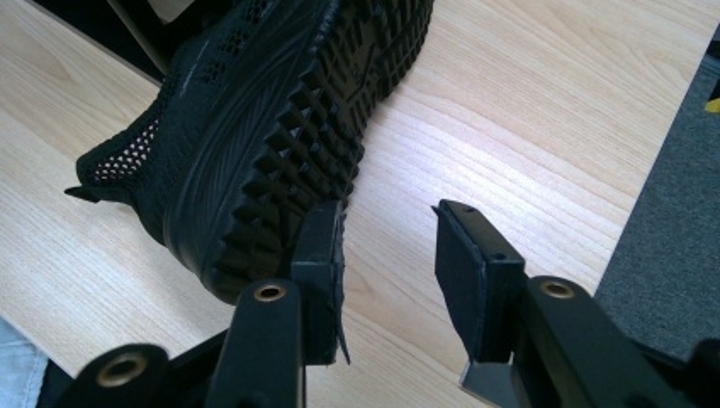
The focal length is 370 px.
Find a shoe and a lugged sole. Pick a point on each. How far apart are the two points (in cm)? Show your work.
Shoe: pixel (238, 152), depth: about 13.1 cm
Lugged sole: pixel (292, 165), depth: about 14.6 cm
Gap in the image plane: about 1.7 cm
Depth gap = 14.6 - 13.1 = 1.5 cm
Straight-line distance = sqrt(gap in the image plane^2 + depth gap^2) = sqrt(1.7^2 + 1.5^2) = 2.3 cm
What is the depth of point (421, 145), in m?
0.227
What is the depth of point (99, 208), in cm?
21.0
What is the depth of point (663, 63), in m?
0.248
